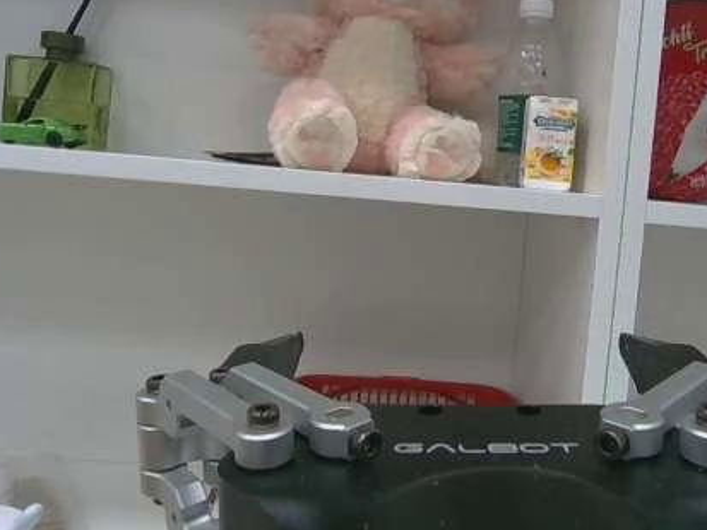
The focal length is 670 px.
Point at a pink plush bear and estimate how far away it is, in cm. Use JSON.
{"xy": [382, 50], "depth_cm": 62.7}
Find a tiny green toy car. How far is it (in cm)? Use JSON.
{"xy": [36, 132], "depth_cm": 54.1}
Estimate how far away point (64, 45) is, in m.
0.67
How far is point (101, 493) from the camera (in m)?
0.67
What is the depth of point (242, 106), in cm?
72.8
